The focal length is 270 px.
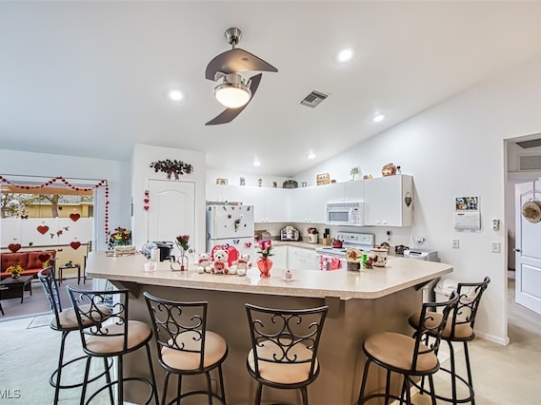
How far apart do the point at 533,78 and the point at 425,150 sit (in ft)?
4.25

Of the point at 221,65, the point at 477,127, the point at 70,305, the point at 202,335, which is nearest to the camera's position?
the point at 202,335

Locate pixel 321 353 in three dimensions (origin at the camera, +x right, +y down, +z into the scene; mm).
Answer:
(336, 1008, 1834)

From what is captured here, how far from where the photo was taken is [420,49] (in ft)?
9.05

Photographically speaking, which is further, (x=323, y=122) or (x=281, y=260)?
(x=281, y=260)

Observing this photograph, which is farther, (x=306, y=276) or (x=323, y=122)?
(x=323, y=122)

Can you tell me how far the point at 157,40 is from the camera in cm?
225

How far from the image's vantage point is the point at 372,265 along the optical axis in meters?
2.37

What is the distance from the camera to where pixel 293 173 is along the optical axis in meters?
6.36

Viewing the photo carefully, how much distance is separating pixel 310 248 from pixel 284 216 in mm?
1193

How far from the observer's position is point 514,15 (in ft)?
8.22

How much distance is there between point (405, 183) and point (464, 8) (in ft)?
7.39

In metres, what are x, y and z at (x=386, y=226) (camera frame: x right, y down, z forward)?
(1.86, 0.39, 4.49)

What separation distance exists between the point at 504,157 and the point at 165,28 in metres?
3.90

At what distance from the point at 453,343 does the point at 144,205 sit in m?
4.46

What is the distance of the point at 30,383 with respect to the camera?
239 centimetres

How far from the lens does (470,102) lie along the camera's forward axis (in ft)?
11.9

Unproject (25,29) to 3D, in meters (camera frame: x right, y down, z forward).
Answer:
(-1.88, -1.32, 2.00)

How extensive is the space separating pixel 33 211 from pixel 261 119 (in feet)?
12.7

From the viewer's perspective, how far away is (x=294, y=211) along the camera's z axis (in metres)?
6.07

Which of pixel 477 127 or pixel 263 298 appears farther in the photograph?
pixel 477 127

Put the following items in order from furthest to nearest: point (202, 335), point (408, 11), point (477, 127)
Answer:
point (477, 127)
point (408, 11)
point (202, 335)

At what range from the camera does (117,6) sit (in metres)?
1.91
